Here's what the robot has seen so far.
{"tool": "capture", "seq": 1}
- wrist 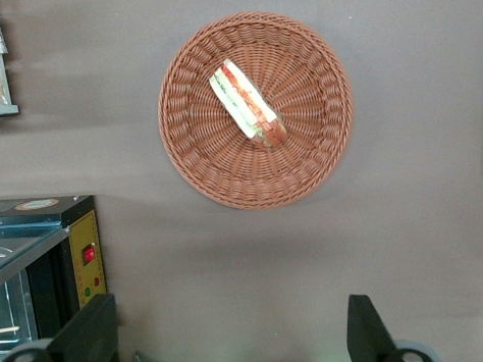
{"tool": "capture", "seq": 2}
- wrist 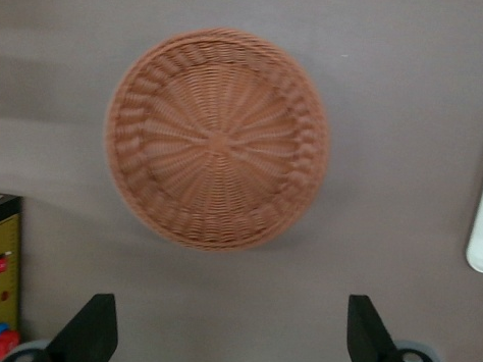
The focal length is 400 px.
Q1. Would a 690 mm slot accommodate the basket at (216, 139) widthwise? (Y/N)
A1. Y

